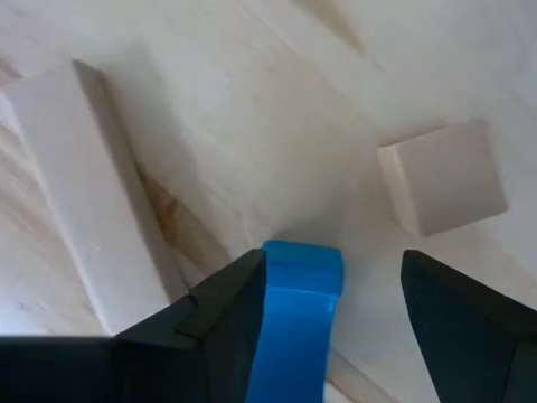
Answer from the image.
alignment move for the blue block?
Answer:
0.012 m left and 0.015 m down.
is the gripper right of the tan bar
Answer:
Yep.
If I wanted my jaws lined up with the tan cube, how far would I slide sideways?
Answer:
0.031 m right.
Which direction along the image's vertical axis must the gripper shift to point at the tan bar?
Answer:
Up.
